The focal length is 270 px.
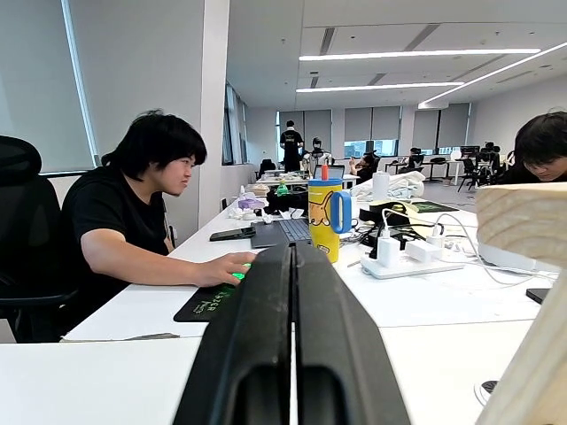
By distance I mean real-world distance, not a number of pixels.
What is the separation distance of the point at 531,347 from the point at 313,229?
568mm

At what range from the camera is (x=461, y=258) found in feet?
2.092

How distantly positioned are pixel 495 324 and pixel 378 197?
1095 millimetres

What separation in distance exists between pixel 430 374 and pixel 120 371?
1.251ft

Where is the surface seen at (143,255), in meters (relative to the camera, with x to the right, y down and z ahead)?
(-0.323, 0.051, 0.597)

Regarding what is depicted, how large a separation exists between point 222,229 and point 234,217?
21.2 cm

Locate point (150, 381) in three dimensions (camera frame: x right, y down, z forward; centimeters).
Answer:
(-16.8, 17.9, 32.4)

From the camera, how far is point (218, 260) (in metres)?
0.566

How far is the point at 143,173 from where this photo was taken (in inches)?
32.75

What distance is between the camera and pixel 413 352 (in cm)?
35.5

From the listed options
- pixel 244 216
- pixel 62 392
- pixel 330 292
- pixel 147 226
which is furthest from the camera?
pixel 244 216

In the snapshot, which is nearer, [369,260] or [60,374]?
[60,374]

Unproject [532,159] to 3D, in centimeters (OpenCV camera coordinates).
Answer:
(97.1, -29.3, 107.2)

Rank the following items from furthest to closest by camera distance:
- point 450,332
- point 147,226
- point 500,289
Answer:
point 147,226 > point 500,289 > point 450,332

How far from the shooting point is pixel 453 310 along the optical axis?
1.473 ft

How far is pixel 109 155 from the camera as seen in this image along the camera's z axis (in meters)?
0.862

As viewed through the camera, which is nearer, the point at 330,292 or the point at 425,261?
the point at 330,292

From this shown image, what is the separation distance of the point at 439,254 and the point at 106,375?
2.021 ft

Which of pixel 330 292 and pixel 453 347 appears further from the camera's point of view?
pixel 453 347

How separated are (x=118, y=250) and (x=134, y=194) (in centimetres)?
31.9

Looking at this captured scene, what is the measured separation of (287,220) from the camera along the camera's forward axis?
114.3 cm

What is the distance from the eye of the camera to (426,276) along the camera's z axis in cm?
57.6

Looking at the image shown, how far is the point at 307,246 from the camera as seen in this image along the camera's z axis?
0.087 m
